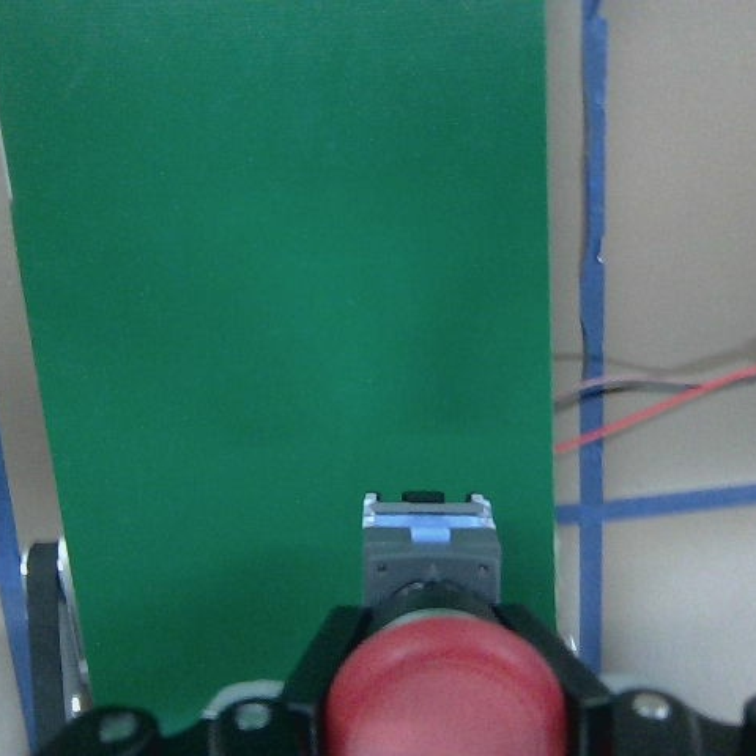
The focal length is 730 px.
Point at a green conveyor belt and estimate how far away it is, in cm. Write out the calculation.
Pixel: (281, 219)
Opposite edges: (39, 364), (549, 354)
Apparent span = √((549 − 39)² + (364 − 354)²) = 510 px
Physical span ≈ 14.6 cm
Depth = focal length × physical span / apparent span = 730 × 14.6 / 510 = 20.9 cm
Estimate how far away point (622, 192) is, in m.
0.280
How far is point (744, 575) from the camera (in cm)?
31.9
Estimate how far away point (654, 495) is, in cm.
30.7
